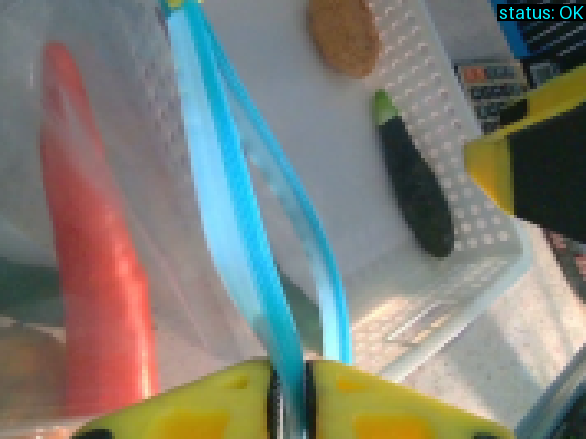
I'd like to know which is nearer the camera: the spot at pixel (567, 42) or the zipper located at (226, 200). zipper located at (226, 200)
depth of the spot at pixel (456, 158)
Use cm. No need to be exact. 42
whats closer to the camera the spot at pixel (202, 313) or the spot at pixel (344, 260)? spot at pixel (202, 313)
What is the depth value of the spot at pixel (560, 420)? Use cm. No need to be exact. 50
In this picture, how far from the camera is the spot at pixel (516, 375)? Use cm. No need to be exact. 48
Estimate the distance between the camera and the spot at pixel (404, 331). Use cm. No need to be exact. 33
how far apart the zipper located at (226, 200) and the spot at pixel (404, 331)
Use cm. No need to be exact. 27
